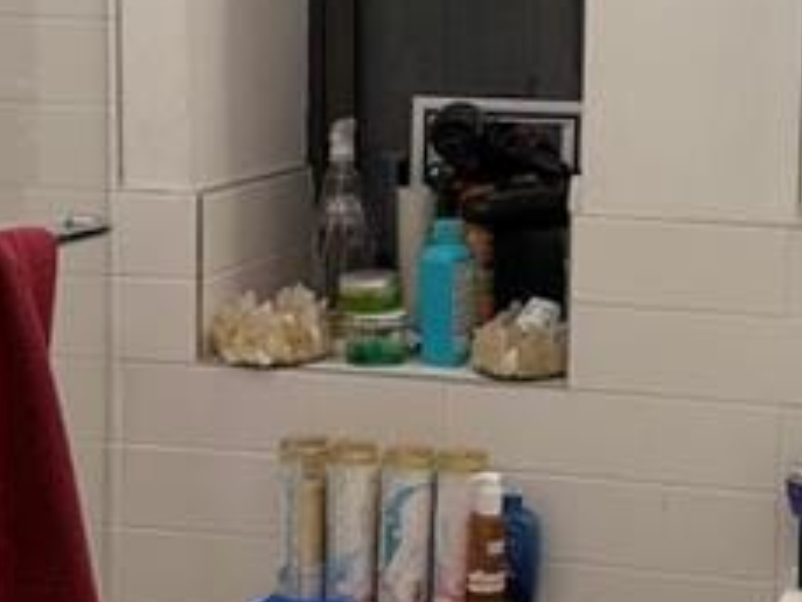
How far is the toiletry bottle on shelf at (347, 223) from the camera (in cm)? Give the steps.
Edges: (335, 120), (334, 305)
Real size ≈ 23.8 cm
Size in the image = √((335 − 334)² + (305 − 120)²) = 185 px
Focal length ≈ 1760 px
Distance = focal length × real size / size in the image = 1760 × 23.8 / 185 = 226.4 cm
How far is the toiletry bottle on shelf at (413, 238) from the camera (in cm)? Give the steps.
Edges: (410, 171), (413, 326)
Real size ≈ 19.5 cm
Size in the image = √((413 − 410)² + (326 − 171)²) = 155 px
Distance = focal length × real size / size in the image = 1760 × 19.5 / 155 = 221.4 cm
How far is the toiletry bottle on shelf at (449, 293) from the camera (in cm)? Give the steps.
Edges: (448, 216), (443, 367)
Real size ≈ 18.3 cm
Size in the image = √((448 − 443)² + (367 − 216)²) = 151 px
Distance = focal length × real size / size in the image = 1760 × 18.3 / 151 = 213.3 cm
